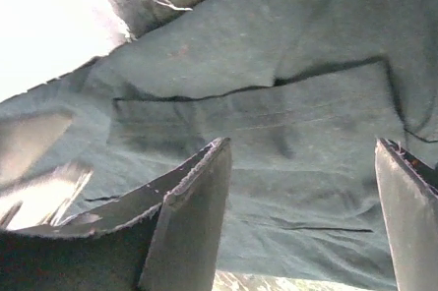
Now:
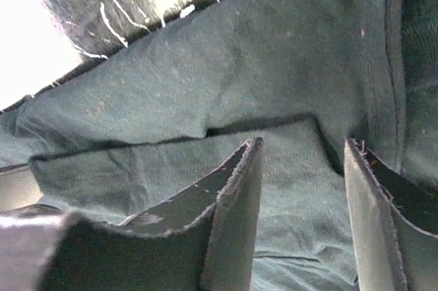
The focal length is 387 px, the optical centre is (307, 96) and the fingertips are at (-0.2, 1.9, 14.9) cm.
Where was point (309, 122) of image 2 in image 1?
[380, 63]
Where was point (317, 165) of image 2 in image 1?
[382, 106]
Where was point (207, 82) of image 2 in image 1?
[294, 18]
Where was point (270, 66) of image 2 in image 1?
[351, 7]
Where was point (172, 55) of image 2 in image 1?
out of view
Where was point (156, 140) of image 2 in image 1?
[222, 91]
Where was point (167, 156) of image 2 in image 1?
[234, 104]
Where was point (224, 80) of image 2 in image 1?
[308, 19]
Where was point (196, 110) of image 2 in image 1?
[274, 52]
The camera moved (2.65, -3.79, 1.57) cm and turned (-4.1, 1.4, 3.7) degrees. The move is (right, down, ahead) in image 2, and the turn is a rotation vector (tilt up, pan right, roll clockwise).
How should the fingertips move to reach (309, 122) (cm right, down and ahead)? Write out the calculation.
Same point in image 1: (380, 63)
Lens distortion: small
Without the rotation = (380, 63) rotated by (4.1, -1.4, -3.7) degrees = (368, 31)
Parallax in y = 31 - 122 = -91 px
Pixels from centre = 31 - 96 = -65 px
Depth = (focal length * move down - pixels from centre * move ahead) / parallax = (387 * (-3.79) - (-65) * 1.57) / (-91) = (-1466.73 - (-102.05)) / (-91) = -1364.68 / (-91) = 15.0 cm
Right of the camera = (x - centre x) * depth / focal length = (309 - 307) * 15.0 / 387 = 0.1 cm
Down from the camera = (y - centre y) * depth / focal length = (122 - 96) * 15.0 / 387 = 1.0 cm
Offset = (right, down, depth) - fingertips = (0.1, 1.0, 15.0) - (-0.2, 1.9, 14.9) = (0.3, -0.9, 0.1) cm
Would the fingertips close on that exact spot? maybe
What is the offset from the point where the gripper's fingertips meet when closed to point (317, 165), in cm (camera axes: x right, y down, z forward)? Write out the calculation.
Same point in image 1: (382, 106)
Lens distortion: small
Without the rotation = (382, 106) rotated by (4.1, -1.4, -3.7) degrees = (372, 74)
Parallax in y = 74 - 165 = -91 px
Pixels from centre = 74 - 96 = -22 px
Depth = (focal length * move down - pixels from centre * move ahead) / parallax = (387 * (-3.79) - (-22) * 1.57) / (-91) = (-1466.73 - (-34.54)) / (-91) = -1432.19 / (-91) = 15.7 cm
Right of the camera = (x - centre x) * depth / focal length = (317 - 307) * 15.7 / 387 = 0.4 cm
Down from the camera = (y - centre y) * depth / focal length = (165 - 96) * 15.7 / 387 = 2.8 cm
Offset = (right, down, depth) - fingertips = (0.4, 2.8, 15.7) - (-0.2, 1.9, 14.9) = (0.6, 0.9, 0.8) cm
Would the fingertips close on that exact spot? maybe
